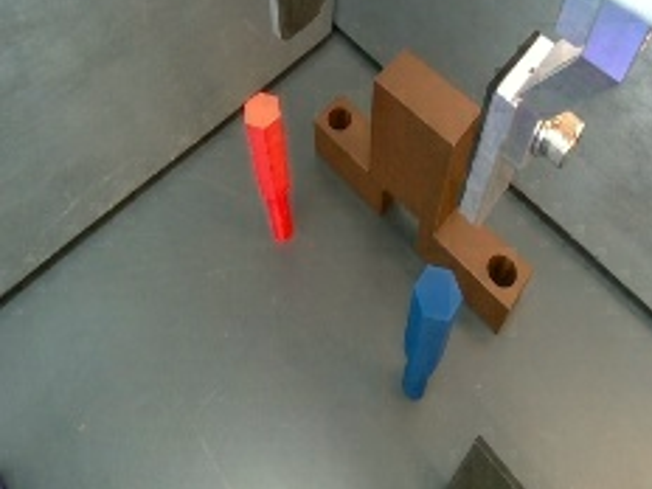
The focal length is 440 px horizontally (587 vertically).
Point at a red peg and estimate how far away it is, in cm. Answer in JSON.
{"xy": [262, 125], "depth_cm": 25.3}
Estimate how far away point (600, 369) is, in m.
0.290
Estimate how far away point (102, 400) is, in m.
0.279
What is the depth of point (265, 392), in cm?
28.3
